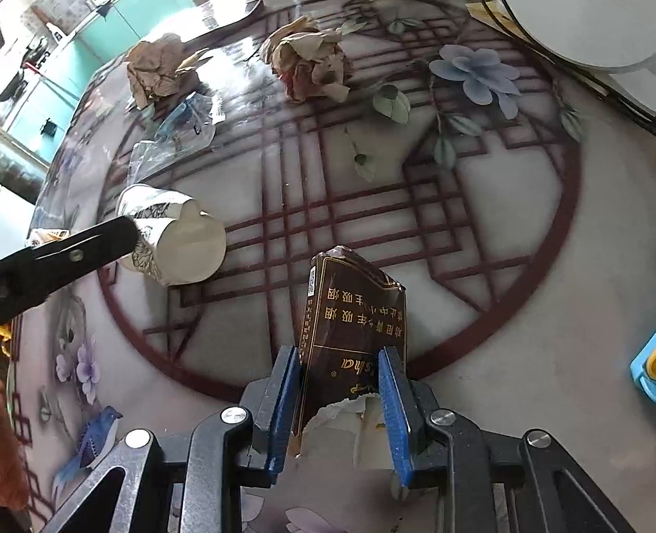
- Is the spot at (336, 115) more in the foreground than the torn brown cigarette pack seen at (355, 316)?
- no
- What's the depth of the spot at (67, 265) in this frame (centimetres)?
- 10.2 centimetres
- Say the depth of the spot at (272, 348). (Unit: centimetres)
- 17.3 centimetres
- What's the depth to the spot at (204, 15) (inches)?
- 15.1 inches
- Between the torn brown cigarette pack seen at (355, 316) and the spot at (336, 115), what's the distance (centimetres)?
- 16.0 centimetres
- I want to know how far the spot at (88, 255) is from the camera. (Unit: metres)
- 0.113 metres
